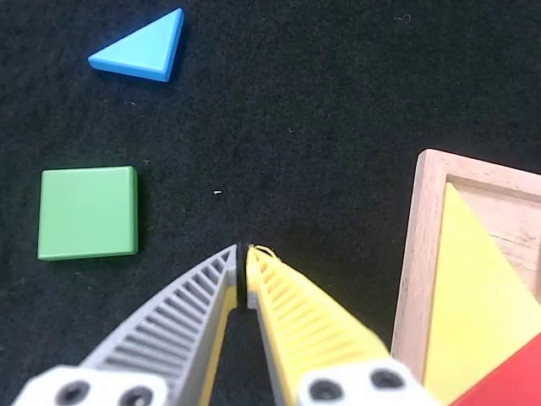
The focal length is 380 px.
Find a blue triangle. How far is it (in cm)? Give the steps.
Pixel: (144, 50)
Opposite edges: (133, 32), (160, 81)
Span in the image = sqrt((160 - 133)^2 + (81 - 32)^2) = 56 px
Actual span ≈ 2.5 cm
Distance = focal length * actual span / span in the image = 380 * 2.5 / 56 = 17.0 cm
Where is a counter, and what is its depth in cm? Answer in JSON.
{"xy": [321, 101], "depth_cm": 17.7}
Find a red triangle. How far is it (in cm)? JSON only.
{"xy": [507, 385], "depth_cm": 14.6}
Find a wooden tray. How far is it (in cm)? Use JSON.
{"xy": [420, 255], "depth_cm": 16.3}
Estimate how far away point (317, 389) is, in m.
0.07
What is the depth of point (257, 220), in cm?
16.3
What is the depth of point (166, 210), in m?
0.16
